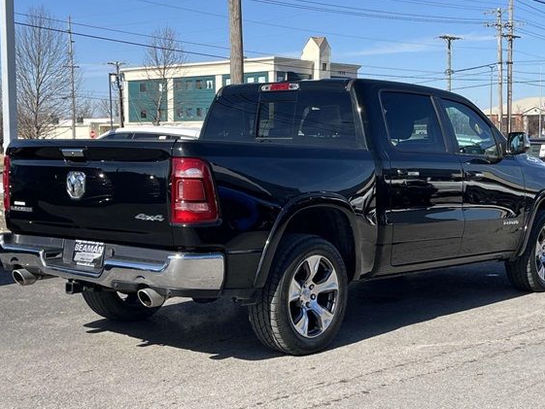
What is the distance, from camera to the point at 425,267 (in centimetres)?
630

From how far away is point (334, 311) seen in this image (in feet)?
18.0

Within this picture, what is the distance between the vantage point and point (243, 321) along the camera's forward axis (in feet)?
21.2

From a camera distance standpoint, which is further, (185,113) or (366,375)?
(185,113)

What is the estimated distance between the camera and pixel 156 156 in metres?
4.64

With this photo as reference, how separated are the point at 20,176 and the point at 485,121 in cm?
434

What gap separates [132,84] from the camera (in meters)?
75.4

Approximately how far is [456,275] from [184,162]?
519 centimetres

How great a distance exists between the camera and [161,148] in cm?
461

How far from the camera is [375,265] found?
19.1ft

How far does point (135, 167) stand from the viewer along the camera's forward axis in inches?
186

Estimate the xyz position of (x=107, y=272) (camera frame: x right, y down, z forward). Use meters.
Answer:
(-1.08, 0.44, 4.83)

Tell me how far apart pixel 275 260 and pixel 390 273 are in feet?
4.29

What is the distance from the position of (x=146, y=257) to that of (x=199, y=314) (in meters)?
2.12

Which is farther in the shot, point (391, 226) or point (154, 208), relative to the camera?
point (391, 226)

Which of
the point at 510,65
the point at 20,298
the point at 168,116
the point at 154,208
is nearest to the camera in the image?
the point at 154,208

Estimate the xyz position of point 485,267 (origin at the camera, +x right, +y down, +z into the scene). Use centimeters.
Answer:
(268, 80, 930)

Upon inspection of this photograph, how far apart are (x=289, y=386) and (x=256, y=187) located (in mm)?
1293

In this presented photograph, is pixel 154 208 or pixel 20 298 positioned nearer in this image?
pixel 154 208

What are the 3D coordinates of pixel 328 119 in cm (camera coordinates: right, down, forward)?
(47, -71, 613)

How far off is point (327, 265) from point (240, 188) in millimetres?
1067

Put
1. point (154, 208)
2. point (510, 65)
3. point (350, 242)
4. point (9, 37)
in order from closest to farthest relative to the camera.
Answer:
point (154, 208)
point (350, 242)
point (9, 37)
point (510, 65)

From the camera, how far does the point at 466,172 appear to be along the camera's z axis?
261 inches
